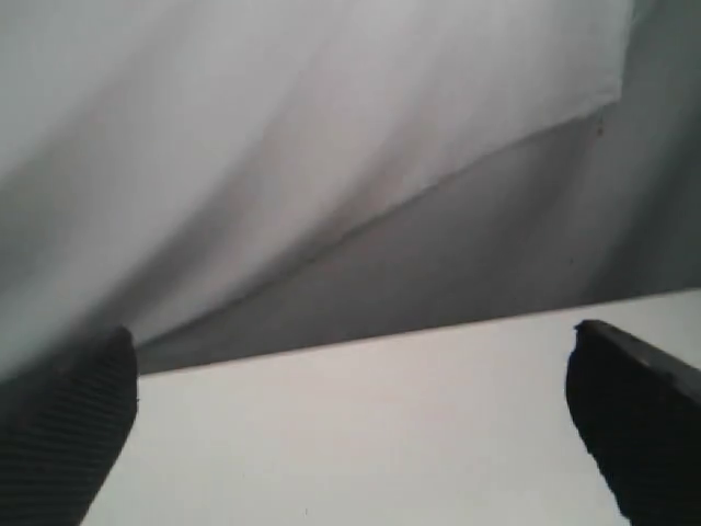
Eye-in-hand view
(1) Estimate the camera's range to point (x=118, y=96).
a) 71.7 cm
b) 194.1 cm
c) 117.9 cm
Solution: a) 71.7 cm
(2) Estimate the camera's range to point (x=307, y=311).
a) 199.6 cm
b) 414.0 cm
c) 96.2 cm
d) 858.6 cm
Solution: c) 96.2 cm
(3) Estimate the camera's range to point (x=282, y=75).
a) 76.2 cm
b) 36.2 cm
c) 17.2 cm
Solution: a) 76.2 cm
(4) Estimate the camera's range to point (x=432, y=346).
a) 16.5 cm
b) 68.4 cm
c) 26.5 cm
d) 42.6 cm
Solution: b) 68.4 cm
